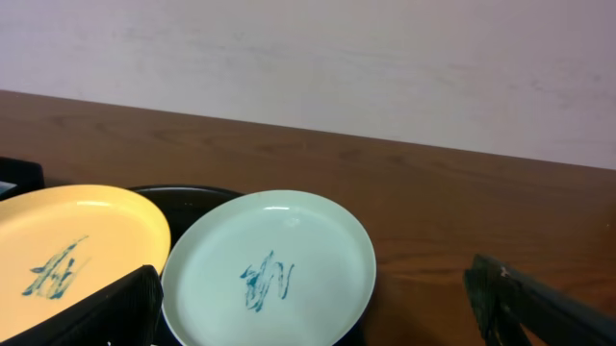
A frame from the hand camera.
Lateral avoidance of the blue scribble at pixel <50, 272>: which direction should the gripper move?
Right
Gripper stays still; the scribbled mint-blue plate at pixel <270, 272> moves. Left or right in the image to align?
Right
